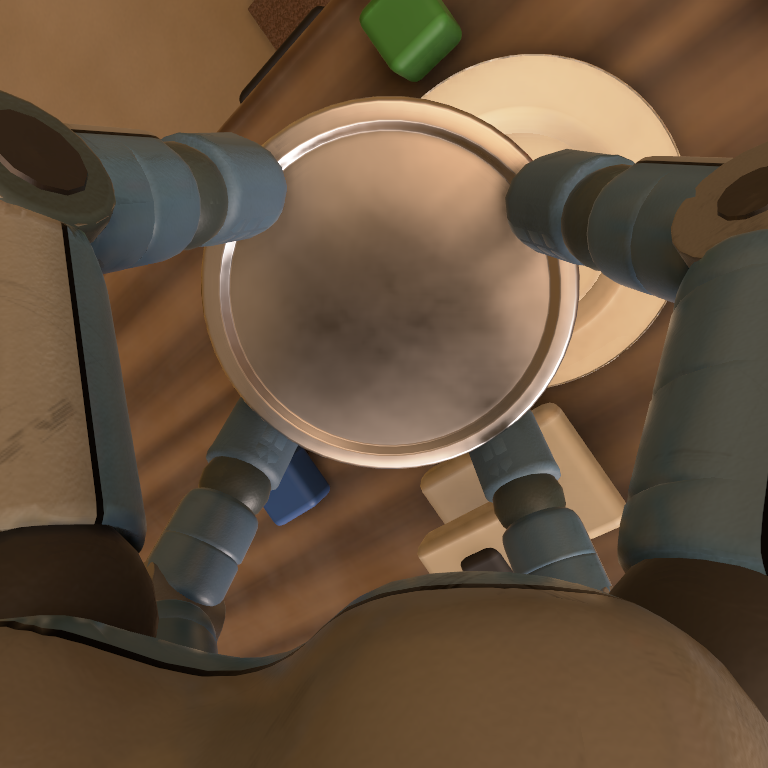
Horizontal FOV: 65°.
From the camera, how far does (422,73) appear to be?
13.09 inches

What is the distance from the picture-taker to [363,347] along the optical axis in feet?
0.51

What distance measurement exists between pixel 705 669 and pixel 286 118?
0.40 metres

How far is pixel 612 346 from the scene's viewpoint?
0.33m

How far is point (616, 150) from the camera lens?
30.4cm

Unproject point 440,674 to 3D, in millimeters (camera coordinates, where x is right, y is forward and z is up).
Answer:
(3, 31, -15)

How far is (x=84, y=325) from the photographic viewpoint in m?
0.06

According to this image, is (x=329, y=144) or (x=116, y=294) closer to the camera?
(x=329, y=144)

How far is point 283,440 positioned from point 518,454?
6.3 centimetres

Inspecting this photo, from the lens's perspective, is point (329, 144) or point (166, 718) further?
point (329, 144)

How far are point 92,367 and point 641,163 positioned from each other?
0.09 metres

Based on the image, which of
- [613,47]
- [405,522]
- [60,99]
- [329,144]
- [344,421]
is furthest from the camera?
[60,99]

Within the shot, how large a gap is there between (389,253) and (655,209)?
7.1 cm

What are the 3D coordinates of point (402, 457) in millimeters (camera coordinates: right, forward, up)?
(5, 165, -20)

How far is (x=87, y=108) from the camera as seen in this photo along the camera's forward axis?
1378 millimetres

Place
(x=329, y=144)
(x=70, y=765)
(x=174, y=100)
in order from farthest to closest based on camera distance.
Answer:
(x=174, y=100) > (x=329, y=144) > (x=70, y=765)

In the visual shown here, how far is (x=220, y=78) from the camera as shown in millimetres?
1235

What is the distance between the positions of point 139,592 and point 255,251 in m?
0.11

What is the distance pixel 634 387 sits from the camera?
34.5 centimetres

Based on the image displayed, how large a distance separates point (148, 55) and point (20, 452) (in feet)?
4.91

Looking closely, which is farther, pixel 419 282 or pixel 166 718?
pixel 419 282

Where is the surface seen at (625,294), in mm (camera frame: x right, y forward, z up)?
(129, 320, 48)

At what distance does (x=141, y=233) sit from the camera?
9.0 cm
